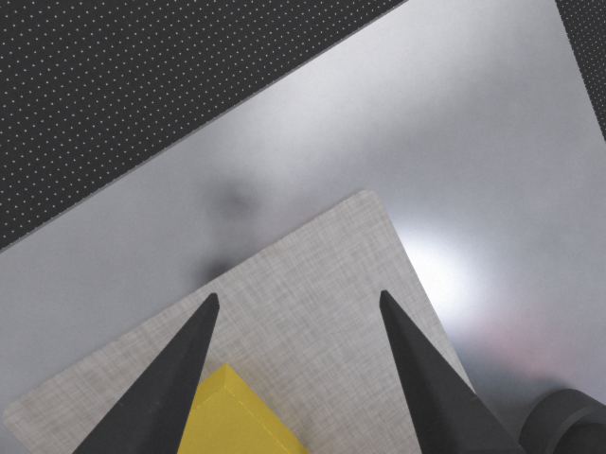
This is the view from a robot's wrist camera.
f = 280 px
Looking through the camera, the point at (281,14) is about 812 mm away.
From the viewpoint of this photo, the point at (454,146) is 195 mm away.
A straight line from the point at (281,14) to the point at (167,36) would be 326 mm long.
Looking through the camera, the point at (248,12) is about 793 mm away.
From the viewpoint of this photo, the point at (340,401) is 194 mm away.
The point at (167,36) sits 754 mm from the camera.
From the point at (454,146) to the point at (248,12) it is 852 mm.
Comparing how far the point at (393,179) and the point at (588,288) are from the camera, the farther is the point at (588,288).
